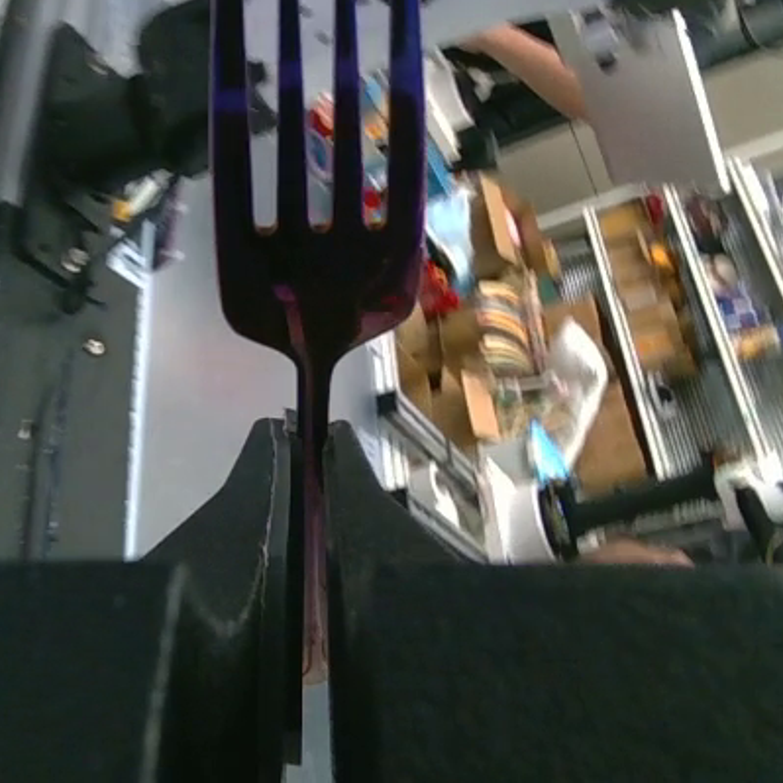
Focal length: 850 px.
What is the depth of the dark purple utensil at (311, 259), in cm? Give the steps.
Actual size ≈ 2.7 cm
Edges: (218, 259), (420, 259)
Size in the image = 420 − 218 = 202 px
Depth = focal length × actual size / size in the image = 850 × 2.7 / 202 = 11.4 cm
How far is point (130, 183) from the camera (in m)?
0.54
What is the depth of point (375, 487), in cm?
10.6
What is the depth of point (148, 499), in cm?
51.1
